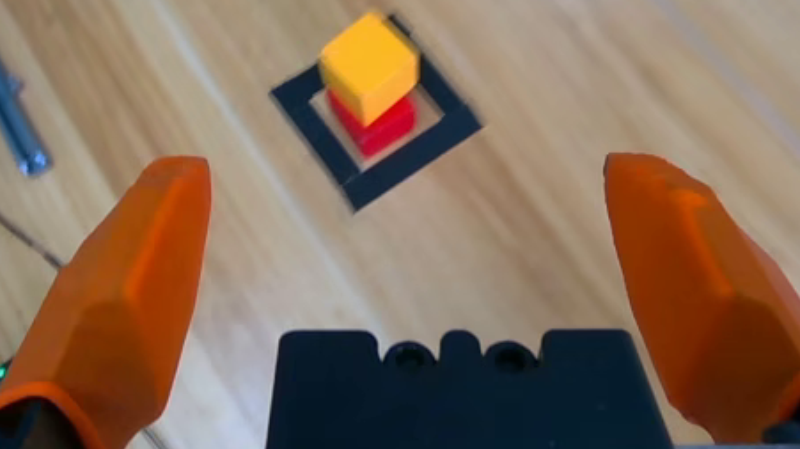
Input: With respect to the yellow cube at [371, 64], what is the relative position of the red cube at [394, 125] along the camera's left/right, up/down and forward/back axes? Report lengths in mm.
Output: 14 millimetres to the right, then 32 millimetres down, then 50 millimetres forward.
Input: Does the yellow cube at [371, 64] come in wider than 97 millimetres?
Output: No.
